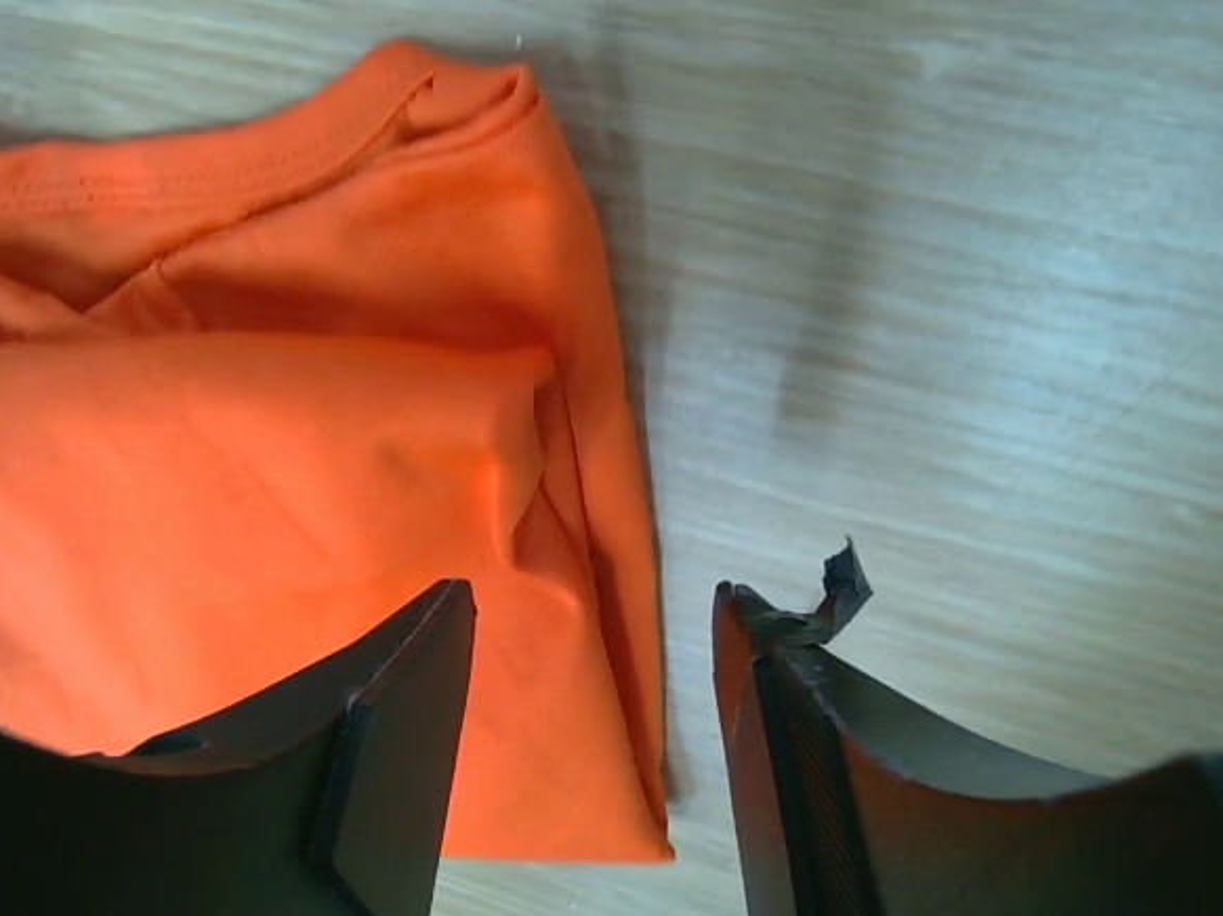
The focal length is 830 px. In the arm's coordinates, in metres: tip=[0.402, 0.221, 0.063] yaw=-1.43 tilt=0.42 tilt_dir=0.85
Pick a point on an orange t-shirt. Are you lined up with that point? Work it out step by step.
Orange t-shirt: at (288, 461)
Spot straight below the gripper: (646, 484)
Gap right in the image: about -0.062 m
Gap up in the image: about 0.017 m
Image right, in the arm's axes = (cos(yaw), sin(yaw)) = (cos(-1.43), sin(-1.43)) = (0.140, -0.990)
Image up, in the arm's axes = (-sin(yaw), cos(yaw)) = (0.990, 0.140)
Move = gap right * image right + gap up * image up = -0.062 * (0.140, -0.990) + 0.017 * (0.990, 0.140) = (0.008, 0.064) m
Target = tip + move = (0.402, 0.221) + (0.008, 0.064) = (0.410, 0.285) m
Distance to move = sqrt(0.008^2 + 0.064^2) = 0.064 m
Lined up (within 0.02 m)? 0.064 >= 0.02, so no
